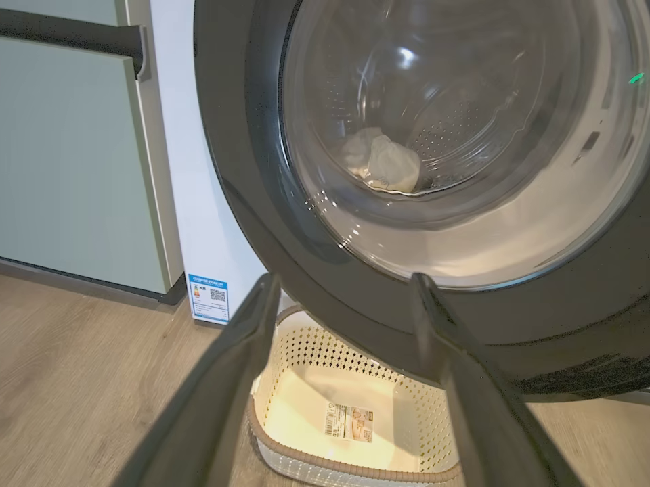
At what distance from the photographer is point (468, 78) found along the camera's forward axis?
0.333m

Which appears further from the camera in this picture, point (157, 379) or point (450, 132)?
point (157, 379)

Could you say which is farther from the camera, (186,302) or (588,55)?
(186,302)

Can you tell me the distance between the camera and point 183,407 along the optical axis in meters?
0.065

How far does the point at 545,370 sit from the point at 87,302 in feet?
2.637

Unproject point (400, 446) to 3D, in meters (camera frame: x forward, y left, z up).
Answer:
(0.529, -0.122, -0.327)

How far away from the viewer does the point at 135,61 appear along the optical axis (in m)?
0.374

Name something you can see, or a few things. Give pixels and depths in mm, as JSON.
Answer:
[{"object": "dark bar handle", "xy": [30, 30], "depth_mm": 364}]

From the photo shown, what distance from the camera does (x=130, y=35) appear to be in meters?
0.355

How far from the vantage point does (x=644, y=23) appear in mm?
241

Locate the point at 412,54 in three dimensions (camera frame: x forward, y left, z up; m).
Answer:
(0.335, -0.092, 0.198)

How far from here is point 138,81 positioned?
0.387m

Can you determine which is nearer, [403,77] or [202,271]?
[403,77]

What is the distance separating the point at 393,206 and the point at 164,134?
0.315 metres

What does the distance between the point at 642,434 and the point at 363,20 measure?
0.897 metres

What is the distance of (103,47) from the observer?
14.33 inches

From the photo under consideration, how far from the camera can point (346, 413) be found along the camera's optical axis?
559mm

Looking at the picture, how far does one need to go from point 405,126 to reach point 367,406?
464 millimetres
